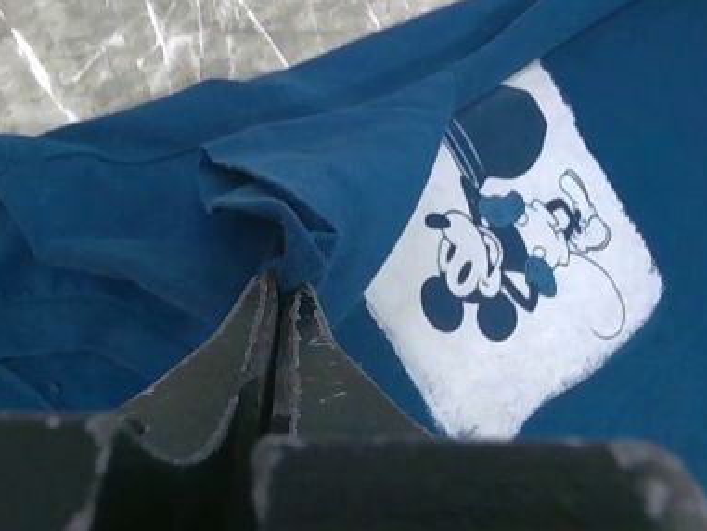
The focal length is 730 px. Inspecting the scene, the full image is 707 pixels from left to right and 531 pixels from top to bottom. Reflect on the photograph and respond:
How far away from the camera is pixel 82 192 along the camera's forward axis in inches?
11.19

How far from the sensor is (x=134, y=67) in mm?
328

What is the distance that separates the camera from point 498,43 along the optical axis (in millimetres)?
413

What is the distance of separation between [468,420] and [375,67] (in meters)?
0.186

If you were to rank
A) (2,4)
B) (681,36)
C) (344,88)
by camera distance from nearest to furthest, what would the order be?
(2,4) → (344,88) → (681,36)

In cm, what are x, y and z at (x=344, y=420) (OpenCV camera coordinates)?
(-0.1, 1.7, 8.1)

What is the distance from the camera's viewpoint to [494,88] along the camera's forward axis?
0.420 metres

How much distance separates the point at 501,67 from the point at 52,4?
0.246 meters

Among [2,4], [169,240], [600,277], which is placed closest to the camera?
[169,240]

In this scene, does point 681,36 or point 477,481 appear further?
point 681,36

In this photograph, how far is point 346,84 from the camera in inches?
14.39

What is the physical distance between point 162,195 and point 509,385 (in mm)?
204

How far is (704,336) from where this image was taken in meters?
0.454

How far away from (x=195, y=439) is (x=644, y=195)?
1.425ft

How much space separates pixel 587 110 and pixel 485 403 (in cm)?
19.6

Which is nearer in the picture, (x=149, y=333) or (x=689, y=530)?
(x=689, y=530)

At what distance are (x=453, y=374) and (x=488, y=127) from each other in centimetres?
14.1

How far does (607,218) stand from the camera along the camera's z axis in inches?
17.23

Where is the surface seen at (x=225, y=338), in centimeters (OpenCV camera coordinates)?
(-1.9, 1.1, 10.8)

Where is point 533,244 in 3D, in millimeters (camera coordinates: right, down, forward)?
(99, -13, 409)

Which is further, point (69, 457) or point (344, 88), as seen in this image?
point (344, 88)

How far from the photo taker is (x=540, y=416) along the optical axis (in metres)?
0.389

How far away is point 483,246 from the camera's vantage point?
0.394 metres
